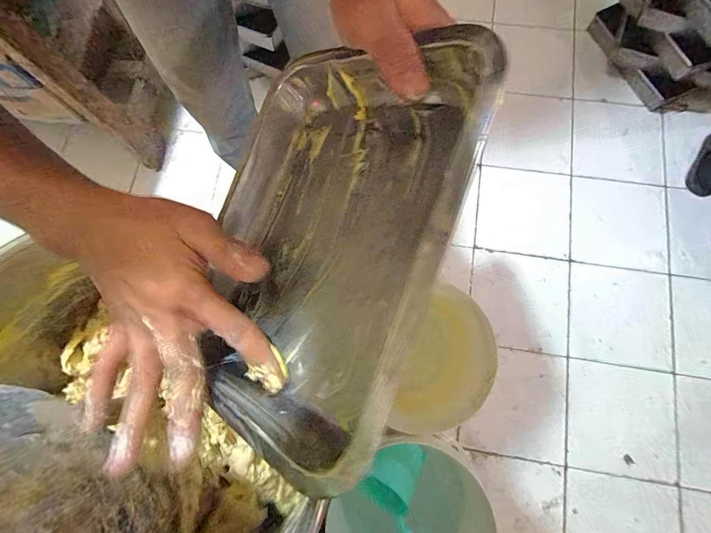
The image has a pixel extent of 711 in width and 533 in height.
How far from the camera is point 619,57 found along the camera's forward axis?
1.195 m

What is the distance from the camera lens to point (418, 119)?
0.223 metres

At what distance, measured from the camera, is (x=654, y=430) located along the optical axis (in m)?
0.931

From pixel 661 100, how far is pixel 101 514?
166.4 cm

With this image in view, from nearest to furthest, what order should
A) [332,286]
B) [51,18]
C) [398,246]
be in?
[398,246] → [332,286] → [51,18]

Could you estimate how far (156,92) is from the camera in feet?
3.725

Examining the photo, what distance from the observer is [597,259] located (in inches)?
40.99

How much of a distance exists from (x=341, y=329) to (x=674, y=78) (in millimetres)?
1494

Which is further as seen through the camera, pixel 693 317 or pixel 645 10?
pixel 645 10

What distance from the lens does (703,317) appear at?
3.197ft

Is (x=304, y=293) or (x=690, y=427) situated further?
(x=690, y=427)

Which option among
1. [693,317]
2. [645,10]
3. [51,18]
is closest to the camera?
[51,18]

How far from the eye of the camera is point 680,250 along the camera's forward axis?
40.54 inches

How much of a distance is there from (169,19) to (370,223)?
516 mm

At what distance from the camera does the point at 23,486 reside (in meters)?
0.210

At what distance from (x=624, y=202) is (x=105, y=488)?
4.635ft

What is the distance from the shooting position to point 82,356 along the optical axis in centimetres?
54.8

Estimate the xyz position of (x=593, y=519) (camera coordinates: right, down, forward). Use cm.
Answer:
(61.7, 65.7, 87.3)

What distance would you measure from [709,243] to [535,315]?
0.570 m

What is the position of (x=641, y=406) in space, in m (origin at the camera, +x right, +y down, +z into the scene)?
(0.806, 0.394, 0.951)

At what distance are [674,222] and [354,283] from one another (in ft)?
4.294

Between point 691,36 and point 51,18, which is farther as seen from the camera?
point 691,36

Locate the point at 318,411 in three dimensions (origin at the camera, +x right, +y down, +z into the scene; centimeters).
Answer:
(-2.3, 9.1, 21.1)
